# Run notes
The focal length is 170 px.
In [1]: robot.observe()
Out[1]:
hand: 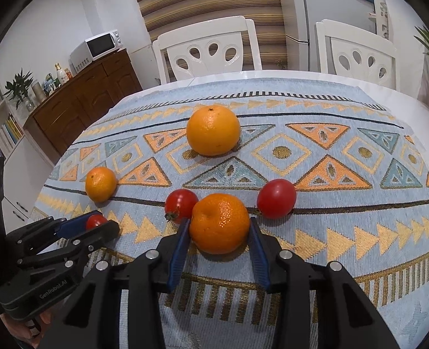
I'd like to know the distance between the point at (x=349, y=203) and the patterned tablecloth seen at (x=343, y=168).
3.8 cm
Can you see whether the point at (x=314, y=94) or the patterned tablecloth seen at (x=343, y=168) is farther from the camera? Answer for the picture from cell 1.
the point at (x=314, y=94)
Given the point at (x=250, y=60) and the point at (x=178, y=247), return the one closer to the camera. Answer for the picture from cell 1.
the point at (x=178, y=247)
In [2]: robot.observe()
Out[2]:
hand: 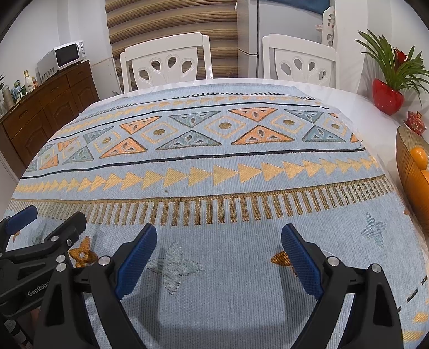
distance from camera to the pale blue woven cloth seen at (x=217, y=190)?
17.0 cm
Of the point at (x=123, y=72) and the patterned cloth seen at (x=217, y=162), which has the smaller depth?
the patterned cloth seen at (x=217, y=162)
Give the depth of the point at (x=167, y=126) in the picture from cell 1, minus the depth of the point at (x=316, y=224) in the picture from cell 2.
10.6 cm
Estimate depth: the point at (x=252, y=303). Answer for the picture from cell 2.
9.6 cm
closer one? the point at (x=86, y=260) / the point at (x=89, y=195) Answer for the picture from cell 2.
the point at (x=86, y=260)
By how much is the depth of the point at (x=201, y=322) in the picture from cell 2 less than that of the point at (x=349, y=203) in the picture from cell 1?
2.5 cm
